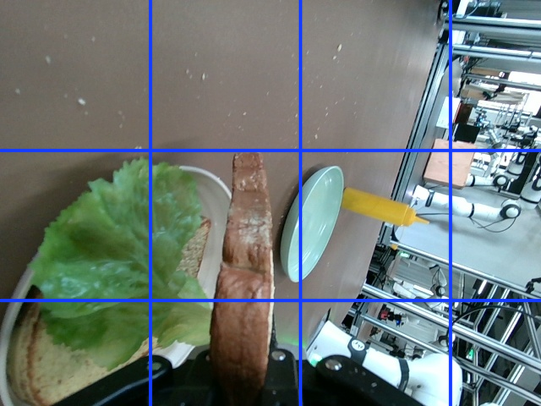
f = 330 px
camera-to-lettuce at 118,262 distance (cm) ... 17.1
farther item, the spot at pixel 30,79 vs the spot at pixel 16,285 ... spot at pixel 16,285
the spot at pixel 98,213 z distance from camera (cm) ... 16.1
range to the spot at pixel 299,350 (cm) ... 16.4
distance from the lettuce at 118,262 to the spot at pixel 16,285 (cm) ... 6.4
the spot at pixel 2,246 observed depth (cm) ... 16.8
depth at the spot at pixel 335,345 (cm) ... 93.5
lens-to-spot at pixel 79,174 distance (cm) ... 19.1
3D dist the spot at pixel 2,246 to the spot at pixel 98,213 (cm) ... 5.7
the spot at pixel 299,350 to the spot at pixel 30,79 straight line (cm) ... 18.6
